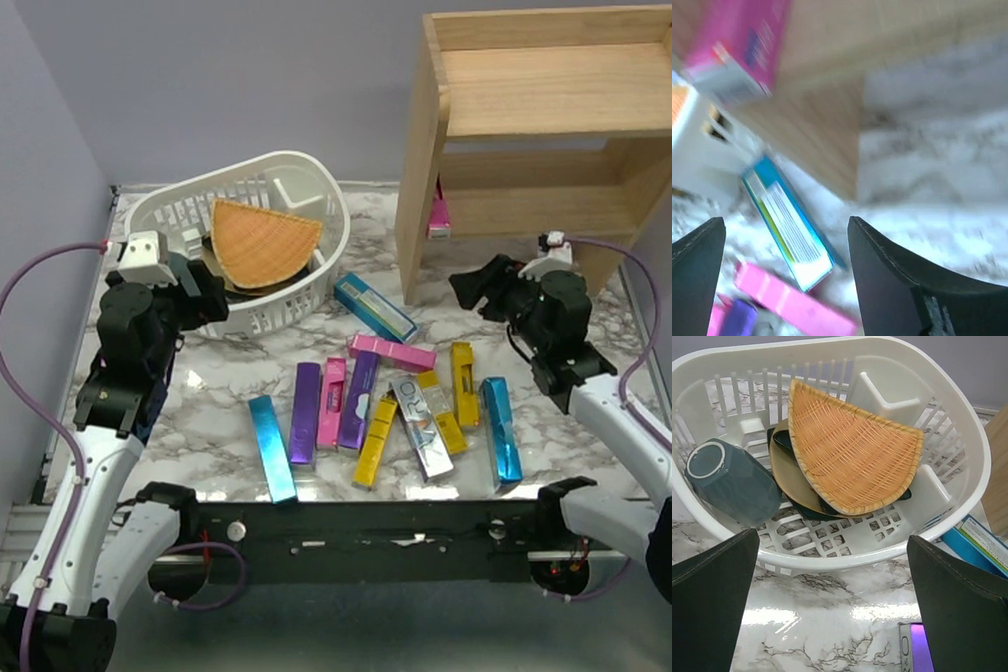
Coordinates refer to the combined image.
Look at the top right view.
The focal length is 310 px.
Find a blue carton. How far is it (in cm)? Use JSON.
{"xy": [787, 225], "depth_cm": 35.3}
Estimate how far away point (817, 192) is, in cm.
39.8
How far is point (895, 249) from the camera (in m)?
0.100
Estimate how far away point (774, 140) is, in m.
0.247
